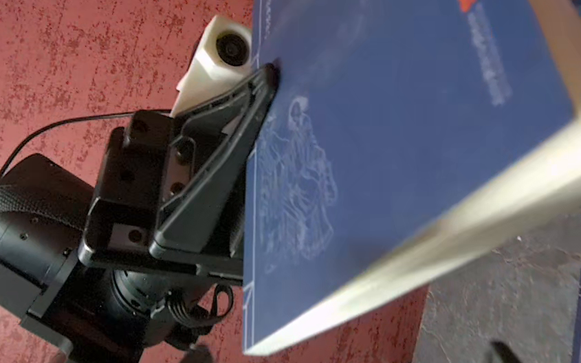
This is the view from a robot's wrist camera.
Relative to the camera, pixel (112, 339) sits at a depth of 29.8 cm.
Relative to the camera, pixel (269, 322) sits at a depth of 14.3 cm.
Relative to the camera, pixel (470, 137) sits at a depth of 8.0 cm.
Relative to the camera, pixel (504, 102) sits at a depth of 7.4 cm.
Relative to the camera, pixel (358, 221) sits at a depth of 10.8 cm.
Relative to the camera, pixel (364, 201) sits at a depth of 10.7 cm.
